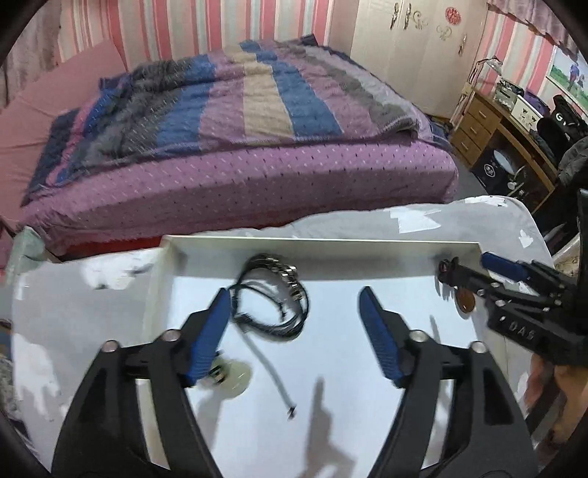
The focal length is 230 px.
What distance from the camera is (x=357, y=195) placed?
829mm

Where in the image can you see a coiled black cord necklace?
[273, 313]

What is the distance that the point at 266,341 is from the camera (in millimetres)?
167

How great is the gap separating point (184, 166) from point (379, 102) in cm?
86.5

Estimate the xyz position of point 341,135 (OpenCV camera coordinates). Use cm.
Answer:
(16.8, -34.3, 72.7)

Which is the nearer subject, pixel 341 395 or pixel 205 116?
pixel 341 395

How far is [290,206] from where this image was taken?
0.812 m

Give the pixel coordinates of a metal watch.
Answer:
[290,277]

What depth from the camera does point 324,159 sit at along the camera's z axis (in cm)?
72.0

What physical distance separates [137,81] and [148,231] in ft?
3.272

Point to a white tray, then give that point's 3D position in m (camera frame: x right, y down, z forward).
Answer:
(323, 243), at (0.025, 0.007, 0.184)

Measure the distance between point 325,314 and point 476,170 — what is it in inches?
92.48

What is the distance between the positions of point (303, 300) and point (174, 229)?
2.440 feet

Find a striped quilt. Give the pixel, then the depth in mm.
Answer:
(239, 110), 752 mm

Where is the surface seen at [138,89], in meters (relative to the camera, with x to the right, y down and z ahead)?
(-0.901, -0.839, 0.883)

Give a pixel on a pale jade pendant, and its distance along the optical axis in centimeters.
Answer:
(235, 377), 14.1 centimeters

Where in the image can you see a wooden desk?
(506,124)

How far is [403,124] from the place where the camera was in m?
0.736

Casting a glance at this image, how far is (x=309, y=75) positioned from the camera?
1018 mm

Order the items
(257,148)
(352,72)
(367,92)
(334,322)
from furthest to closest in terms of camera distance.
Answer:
(352,72) → (367,92) → (257,148) → (334,322)

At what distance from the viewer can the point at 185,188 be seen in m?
0.654

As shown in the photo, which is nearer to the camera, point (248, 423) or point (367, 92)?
point (248, 423)

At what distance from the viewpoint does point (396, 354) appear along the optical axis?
0.067 meters
